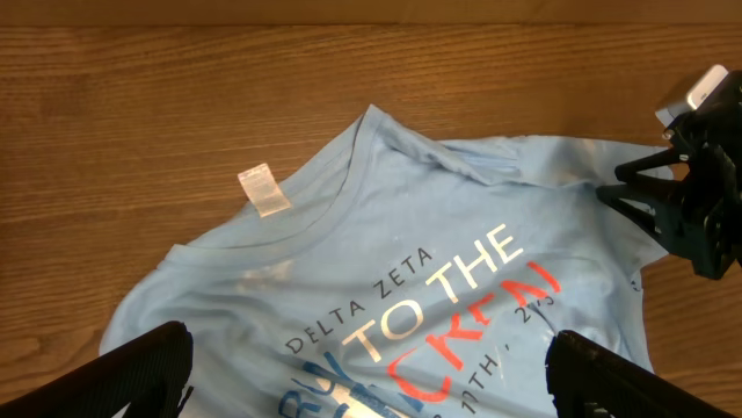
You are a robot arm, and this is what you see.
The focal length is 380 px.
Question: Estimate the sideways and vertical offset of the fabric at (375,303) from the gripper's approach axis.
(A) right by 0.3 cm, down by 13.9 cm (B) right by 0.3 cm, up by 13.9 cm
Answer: A

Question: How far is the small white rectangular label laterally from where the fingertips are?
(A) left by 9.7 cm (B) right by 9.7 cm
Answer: A

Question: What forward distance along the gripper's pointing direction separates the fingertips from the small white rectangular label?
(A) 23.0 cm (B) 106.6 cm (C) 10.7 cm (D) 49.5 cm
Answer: A

